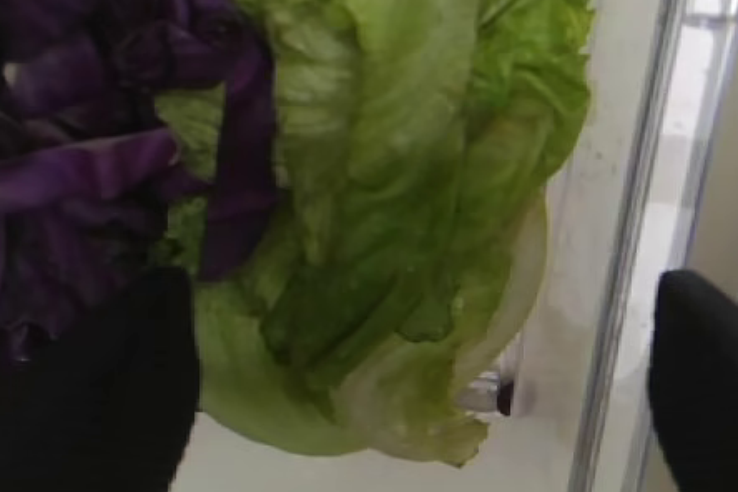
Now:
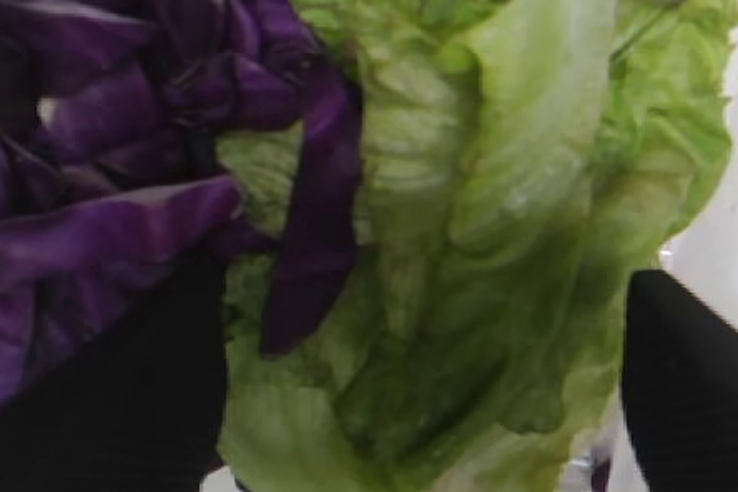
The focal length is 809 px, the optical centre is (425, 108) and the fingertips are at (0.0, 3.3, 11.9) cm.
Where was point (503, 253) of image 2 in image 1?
[393, 185]
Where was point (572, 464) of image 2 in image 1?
[480, 387]
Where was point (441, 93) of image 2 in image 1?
[337, 52]
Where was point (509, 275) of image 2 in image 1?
[401, 205]
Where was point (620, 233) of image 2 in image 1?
[490, 167]
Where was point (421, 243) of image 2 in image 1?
[327, 181]
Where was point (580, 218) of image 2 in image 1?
[456, 155]
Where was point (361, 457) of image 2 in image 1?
[280, 365]
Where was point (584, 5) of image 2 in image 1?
out of view
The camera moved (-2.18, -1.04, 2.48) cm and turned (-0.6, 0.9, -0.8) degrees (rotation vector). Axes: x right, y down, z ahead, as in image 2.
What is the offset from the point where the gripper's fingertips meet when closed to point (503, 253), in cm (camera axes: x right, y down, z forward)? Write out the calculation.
In image 1: (393, 185)
Lens distortion: small
Without the rotation = (393, 185) rotated by (0.6, -0.9, 0.8) degrees = (379, 176)
Shift in x = 379 - 503 = -124 px
Pixels from centre = 379 - 425 = -46 px
Depth = (focal length * move right - pixels from centre * move ahead) / shift = (809 * (-2.18) - (-46) * 2.48) / (-124) = (-1763.62 - (-114.08)) / (-124) = -1649.54 / (-124) = 13.3 cm
Right of the camera = (x - centre x) * depth / focal length = (503 - 425) * 13.3 / 809 = 1.3 cm
Down from the camera = (y - centre y) * depth / focal length = (253 - 108) * 13.3 / 809 = 2.4 cm
From the fingertips = (right, down, depth) - fingertips = (1.3, 2.4, 13.3) - (0.0, 3.3, 11.9) = (1.3, -0.9, 1.4) cm
Would closing now pinch that exact spot? no
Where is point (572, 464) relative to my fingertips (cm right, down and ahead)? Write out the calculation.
In image 1: (480, 387)
Lens distortion: small
Without the rotation = (480, 387) rotated by (0.6, -0.9, 0.8) degrees = (463, 378)
Shift in x = 463 - 572 = -109 px
Pixels from centre = 463 - 425 = 38 px
Depth = (focal length * move right - pixels from centre * move ahead) / shift = (809 * (-2.18) - 38 * 2.48) / (-109) = (-1763.62 - 94.24) / (-109) = -1857.86 / (-109) = 17.0 cm
Right of the camera = (x - centre x) * depth / focal length = (572 - 425) * 17.0 / 809 = 3.1 cm
Down from the camera = (y - centre y) * depth / focal length = (464 - 108) * 17.0 / 809 = 7.5 cm
From the fingertips = (right, down, depth) - fingertips = (3.1, 7.5, 17.0) - (0.0, 3.3, 11.9) = (3.1, 4.2, 5.1) cm
Would closing now pinch that exact spot? no
